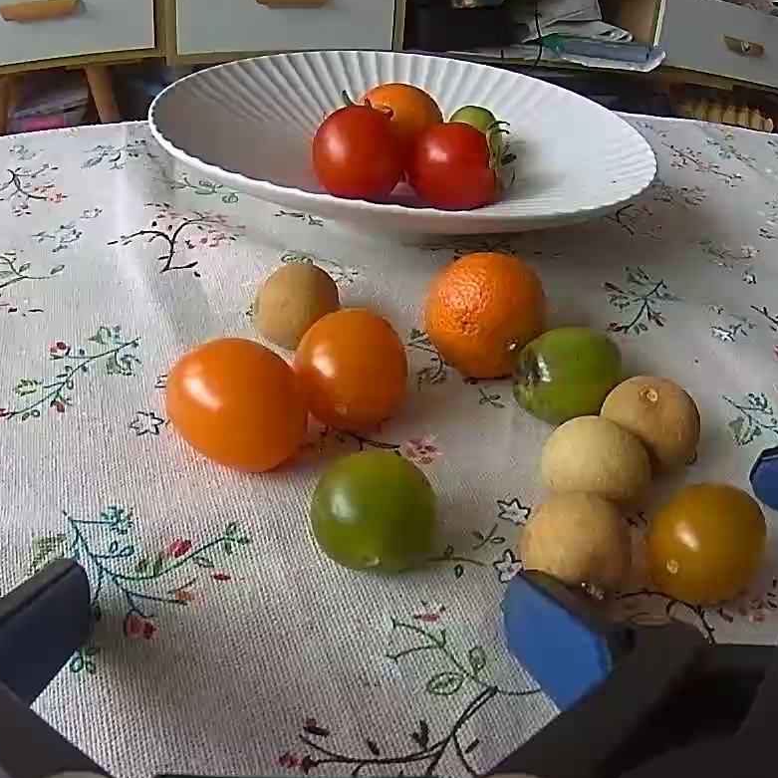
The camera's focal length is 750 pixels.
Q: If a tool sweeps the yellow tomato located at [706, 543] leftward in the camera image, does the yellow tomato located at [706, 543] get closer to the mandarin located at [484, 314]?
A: Yes
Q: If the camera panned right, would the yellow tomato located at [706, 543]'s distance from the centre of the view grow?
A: No
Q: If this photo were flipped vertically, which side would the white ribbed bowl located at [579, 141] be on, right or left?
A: Right
